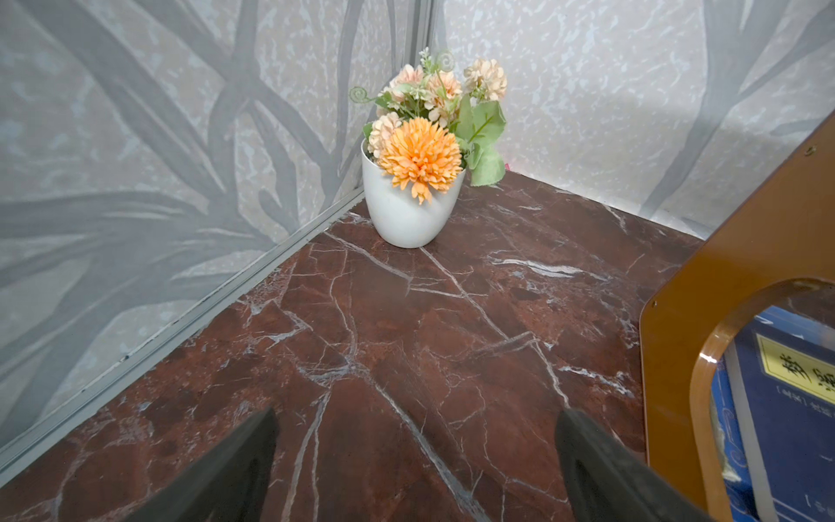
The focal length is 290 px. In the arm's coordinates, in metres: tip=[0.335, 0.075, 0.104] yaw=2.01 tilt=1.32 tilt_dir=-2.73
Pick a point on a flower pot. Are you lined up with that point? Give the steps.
Flower pot: pixel (410, 223)
Where the gripper would land if lowered straight down: (393, 501)
Error right in the image ≈ 0.001 m
Error up in the image ≈ 0.184 m
Image right, in the arm's axes = (cos(yaw), sin(yaw)) = (cos(2.01), sin(2.01)) = (-0.425, 0.905)
Image up, in the arm's axes = (-sin(yaw), cos(yaw)) = (-0.905, -0.425)
Move = error right × image right + error up × image up = 0.001 × (-0.425, 0.905) + 0.184 × (-0.905, -0.425) = (-0.167, -0.077) m
Target = tip + move = (0.335, 0.075) + (-0.167, -0.077) = (0.168, -0.002) m
Distance to move = √((-0.167)² + (-0.077)²) = 0.184 m
Lined up (within 0.02 m)? 0.184 ≥ 0.02, so no
